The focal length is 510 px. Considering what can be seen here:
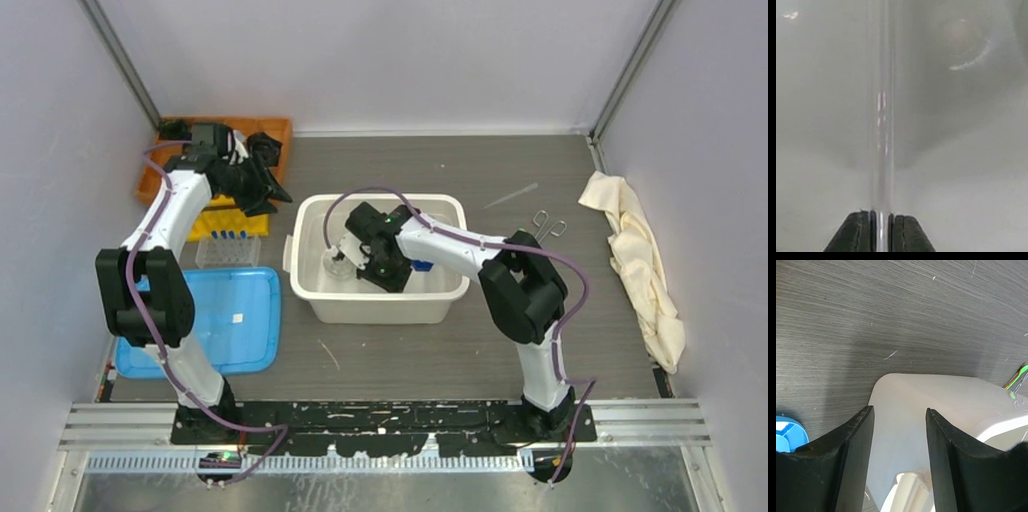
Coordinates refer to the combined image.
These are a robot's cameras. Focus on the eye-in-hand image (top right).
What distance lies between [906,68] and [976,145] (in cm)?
3.6

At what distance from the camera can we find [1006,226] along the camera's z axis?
185mm

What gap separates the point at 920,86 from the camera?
0.148 m

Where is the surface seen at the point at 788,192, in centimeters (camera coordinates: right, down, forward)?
(-3.8, 2.3, 17.2)

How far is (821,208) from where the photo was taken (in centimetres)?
17.7

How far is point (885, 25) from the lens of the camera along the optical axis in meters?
0.136

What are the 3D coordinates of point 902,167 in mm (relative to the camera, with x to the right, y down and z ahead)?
(0, 14, 166)

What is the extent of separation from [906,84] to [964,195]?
0.049 metres

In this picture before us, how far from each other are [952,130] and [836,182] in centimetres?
4.3

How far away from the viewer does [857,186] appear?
0.171m

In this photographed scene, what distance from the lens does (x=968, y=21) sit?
137 millimetres

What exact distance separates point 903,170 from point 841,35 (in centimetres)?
5.1

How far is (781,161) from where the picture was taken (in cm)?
16.3

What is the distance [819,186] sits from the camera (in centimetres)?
17.0

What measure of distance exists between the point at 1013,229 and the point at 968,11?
0.287ft

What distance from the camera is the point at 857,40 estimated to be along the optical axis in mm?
139

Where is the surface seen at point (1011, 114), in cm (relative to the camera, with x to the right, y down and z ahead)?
(3.3, -0.3, 15.5)

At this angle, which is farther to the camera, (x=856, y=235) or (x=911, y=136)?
(x=911, y=136)

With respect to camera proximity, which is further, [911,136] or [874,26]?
[911,136]

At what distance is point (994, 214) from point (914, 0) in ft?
0.279
